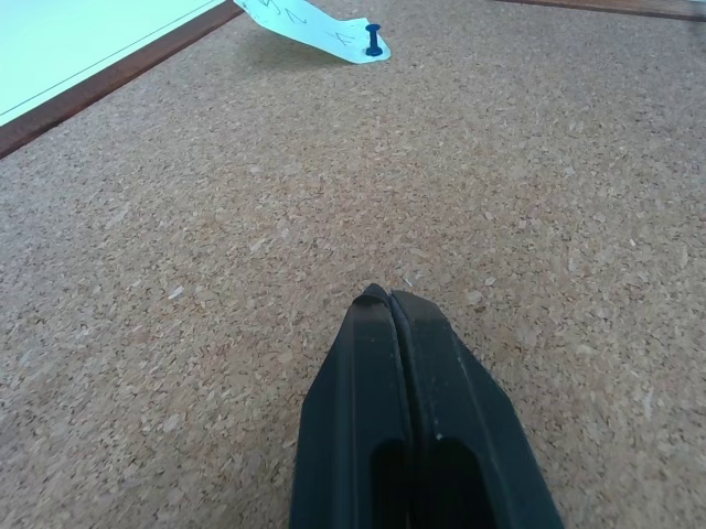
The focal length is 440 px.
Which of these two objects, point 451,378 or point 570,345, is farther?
point 570,345

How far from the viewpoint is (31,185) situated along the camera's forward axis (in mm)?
153

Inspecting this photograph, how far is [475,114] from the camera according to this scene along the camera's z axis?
16.3cm

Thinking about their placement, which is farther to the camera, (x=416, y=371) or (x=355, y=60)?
(x=355, y=60)

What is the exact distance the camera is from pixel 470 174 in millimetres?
140

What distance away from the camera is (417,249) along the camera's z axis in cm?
12.1

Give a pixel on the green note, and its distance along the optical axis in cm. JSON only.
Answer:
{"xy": [314, 23], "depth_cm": 20.0}

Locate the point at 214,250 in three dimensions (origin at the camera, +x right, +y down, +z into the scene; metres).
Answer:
(-0.040, -0.005, 0.125)

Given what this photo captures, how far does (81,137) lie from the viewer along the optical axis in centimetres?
17.1

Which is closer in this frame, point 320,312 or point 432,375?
point 432,375

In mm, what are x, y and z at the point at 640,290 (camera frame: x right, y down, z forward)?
(72, 6, 108)

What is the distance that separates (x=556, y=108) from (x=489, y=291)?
94mm

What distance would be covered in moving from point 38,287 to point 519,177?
14.6cm

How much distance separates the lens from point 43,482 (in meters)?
0.087

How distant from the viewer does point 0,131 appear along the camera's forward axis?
0.574 feet

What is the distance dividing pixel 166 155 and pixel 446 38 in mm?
140

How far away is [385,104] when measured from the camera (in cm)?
17.1

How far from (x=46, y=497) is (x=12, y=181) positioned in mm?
122
